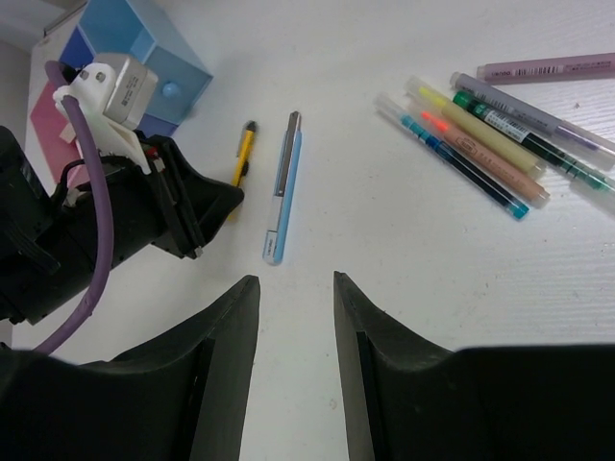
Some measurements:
Please report the distance between the lens and the surface at (283, 169). Measure in millimetres. Reply in plain English.
The camera is 352 millimeters from the surface at (283, 169).
Please report the distance between the lens and the surface at (439, 143). Measure in millimetres. Reply in plain English.
The camera is 276 millimeters from the surface at (439, 143).
Please report the distance between the lens and the surface at (159, 126). Measure in millimetres. Reply in plain English.
The camera is 437 millimeters from the surface at (159, 126).
Please report the distance between the lens and the purple pen located at (548, 67). Measure in millimetres. Reply in plain English.
The camera is 243 millimeters from the purple pen located at (548, 67).
Please report the distance between the lens and the surface at (354, 273). Measure in millimetres. Reply in plain English.
The camera is 313 millimeters from the surface at (354, 273).
Please report the distance between the lens and the surface at (499, 300). Measure in millimetres. Reply in plain English.
The camera is 255 millimeters from the surface at (499, 300).
Using depth, how far is the surface at (499, 300) from the purple pen located at (548, 67) in millimetres? Reply in plain English.
About 155 millimeters, straight-line.
Need depth of the surface at (168, 101) from the camera. Measure in millimetres. Reply in plain English.
It's roughly 418 millimeters from the lens.
